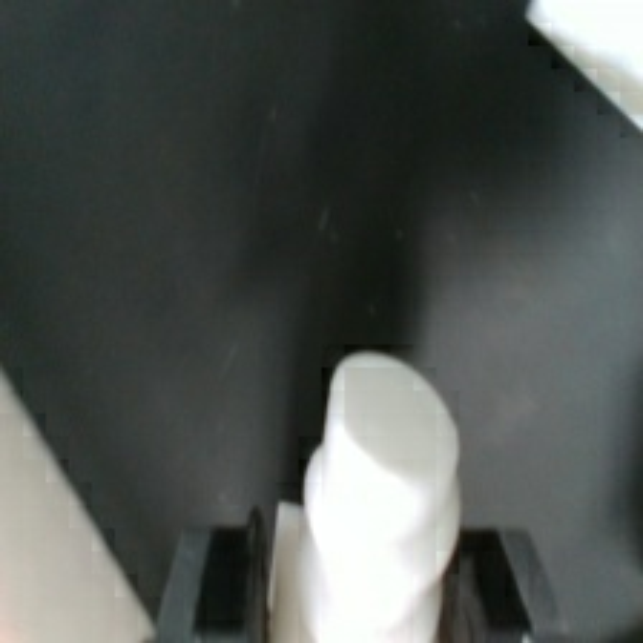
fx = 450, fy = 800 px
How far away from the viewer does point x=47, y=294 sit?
~4 inches.

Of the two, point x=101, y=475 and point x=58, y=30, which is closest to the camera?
Point x=58, y=30.

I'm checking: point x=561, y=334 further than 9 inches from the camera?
No.

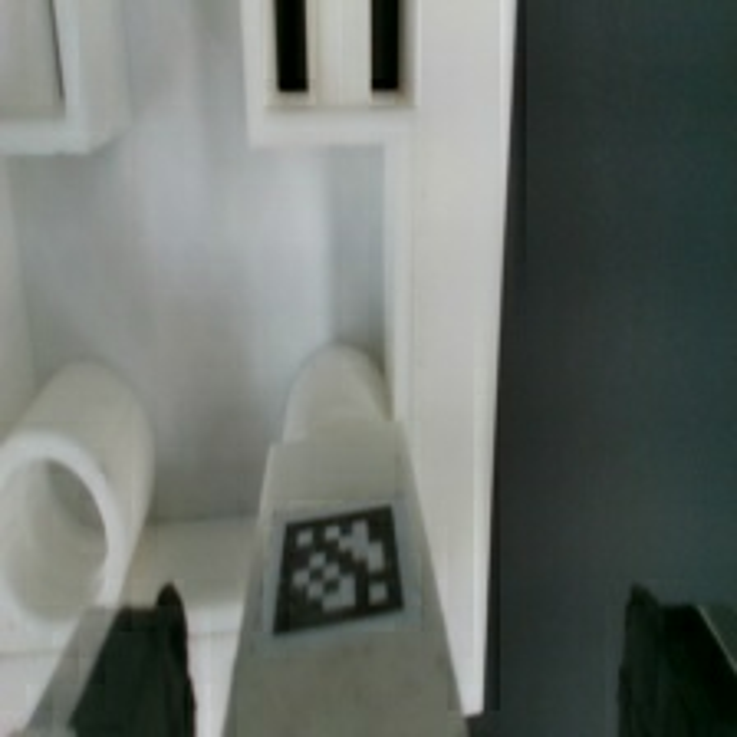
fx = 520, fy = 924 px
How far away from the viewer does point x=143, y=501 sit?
~6 inches.

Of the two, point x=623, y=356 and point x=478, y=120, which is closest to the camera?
Point x=478, y=120.

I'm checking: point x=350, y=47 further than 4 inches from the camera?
Yes.

